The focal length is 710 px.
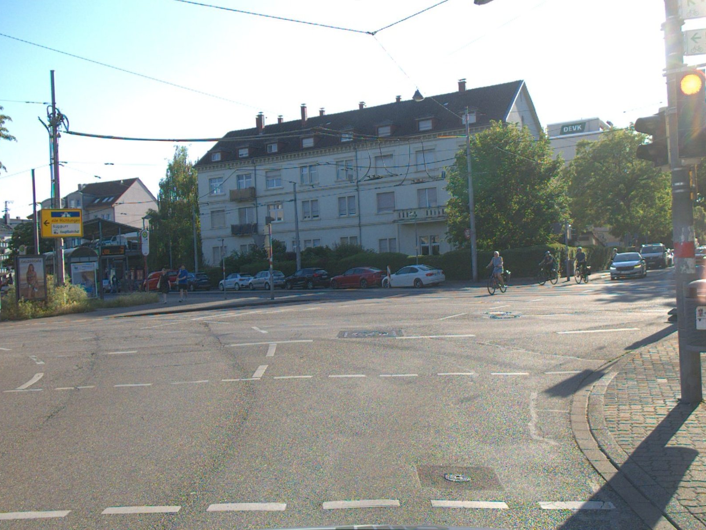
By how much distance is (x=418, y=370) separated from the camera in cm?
955

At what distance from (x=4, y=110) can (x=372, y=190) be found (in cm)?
4101

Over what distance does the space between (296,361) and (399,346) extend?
6.81ft

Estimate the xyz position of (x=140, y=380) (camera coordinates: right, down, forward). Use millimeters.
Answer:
(-2841, 1476, 9552)

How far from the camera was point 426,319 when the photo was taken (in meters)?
16.4

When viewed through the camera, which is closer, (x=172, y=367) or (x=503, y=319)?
(x=172, y=367)

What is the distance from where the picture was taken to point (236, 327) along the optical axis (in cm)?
1628

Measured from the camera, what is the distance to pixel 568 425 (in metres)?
6.52

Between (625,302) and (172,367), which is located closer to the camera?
(172,367)

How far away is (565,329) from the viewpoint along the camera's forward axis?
542 inches

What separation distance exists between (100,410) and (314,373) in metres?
2.79

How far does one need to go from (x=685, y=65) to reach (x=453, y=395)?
158 inches

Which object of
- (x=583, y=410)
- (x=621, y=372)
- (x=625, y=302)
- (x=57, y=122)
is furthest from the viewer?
(x=57, y=122)

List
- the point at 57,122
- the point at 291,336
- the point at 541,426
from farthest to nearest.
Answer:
the point at 57,122
the point at 291,336
the point at 541,426

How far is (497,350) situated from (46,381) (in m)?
6.69

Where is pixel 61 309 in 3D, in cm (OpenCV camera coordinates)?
(-1295, 188, 3163)

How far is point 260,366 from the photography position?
399 inches

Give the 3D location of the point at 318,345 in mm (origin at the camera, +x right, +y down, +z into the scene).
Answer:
(-600, 1329, 12382)

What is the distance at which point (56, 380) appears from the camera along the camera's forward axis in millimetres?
9913

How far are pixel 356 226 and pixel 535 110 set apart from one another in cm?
2182

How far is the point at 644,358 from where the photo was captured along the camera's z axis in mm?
9580

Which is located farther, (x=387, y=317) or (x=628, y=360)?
(x=387, y=317)

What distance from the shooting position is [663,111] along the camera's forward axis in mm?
7445
